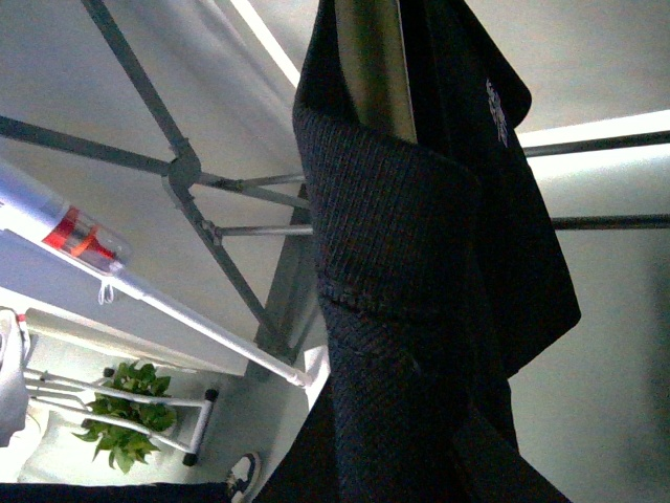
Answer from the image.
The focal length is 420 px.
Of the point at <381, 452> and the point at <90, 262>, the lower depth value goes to the point at <381, 452>.
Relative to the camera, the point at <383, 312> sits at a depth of 0.063 m.
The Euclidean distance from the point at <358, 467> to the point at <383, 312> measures 0.024 m.
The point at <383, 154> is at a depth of 0.062 m.
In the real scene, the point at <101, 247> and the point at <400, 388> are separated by 0.984 m, point to point.
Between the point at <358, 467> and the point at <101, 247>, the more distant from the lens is the point at <101, 247>.
